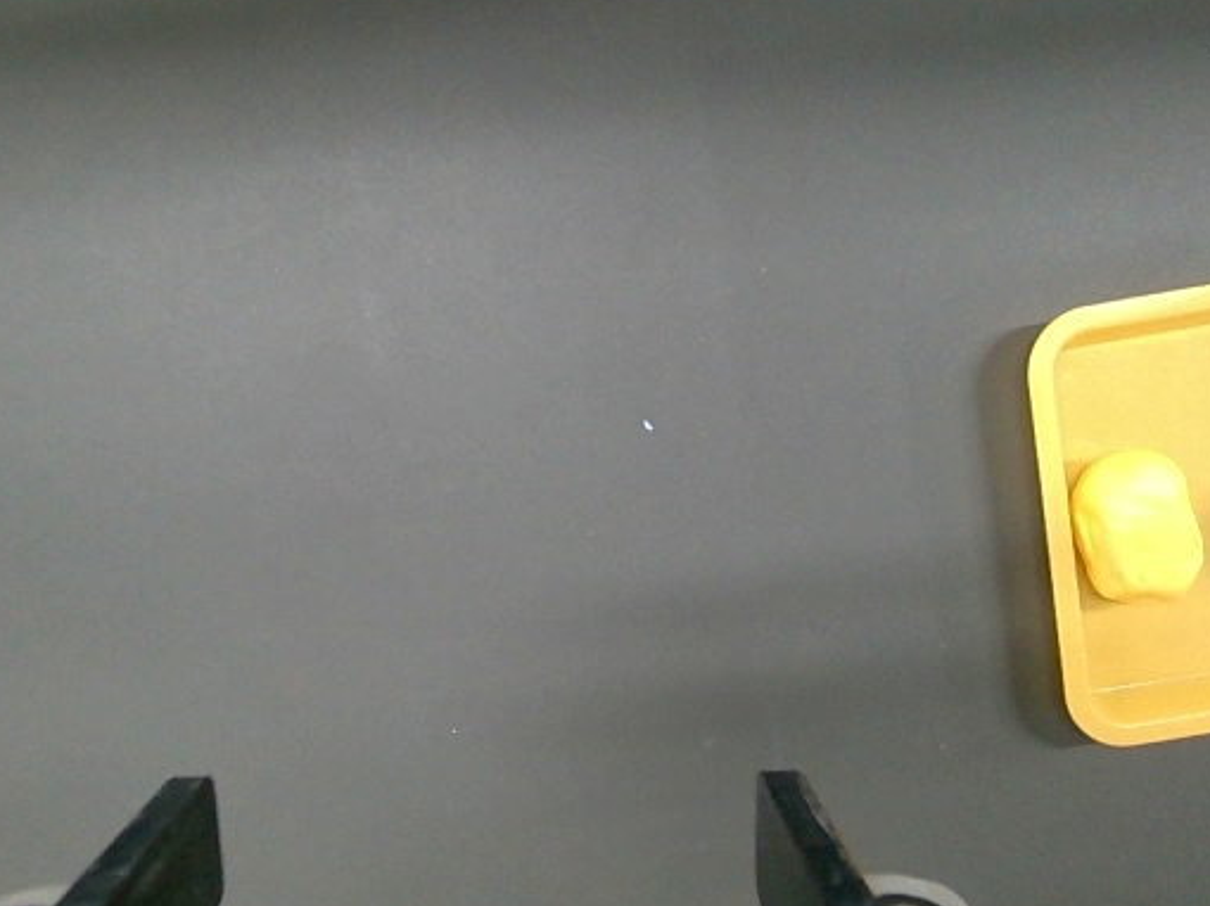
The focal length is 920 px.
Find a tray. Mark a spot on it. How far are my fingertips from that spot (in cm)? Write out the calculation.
Where the fingertips would meet: pixel (490, 834), depth ≈ 16.4 cm
Tray: pixel (1111, 703), depth ≈ 55.7 cm
Forward = object depth - fingertip depth = 55.7 - 16.4 = 39.3 cm
Right of the fingertips ≈ 35.4 cm
Down from the fingertips ≈ 7.0 cm
Straight-line distance = √(forward² + right² + down²) = √(39.3² + 35.4² + 7.0²) = 53.4 cm
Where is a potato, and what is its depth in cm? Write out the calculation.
Location: (1135, 525)
Edges: (1116, 454), (1152, 596)
Size in pixels = √((1152 - 1116)² + (596 - 454)²) = 146 px
True size ≈ 8.3 cm
Depth = focal length × true size / size in pixels = 920 × 8.3 / 146 = 52.3 cm
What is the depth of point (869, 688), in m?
0.570
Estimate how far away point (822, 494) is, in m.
0.559
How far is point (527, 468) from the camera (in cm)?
55.9
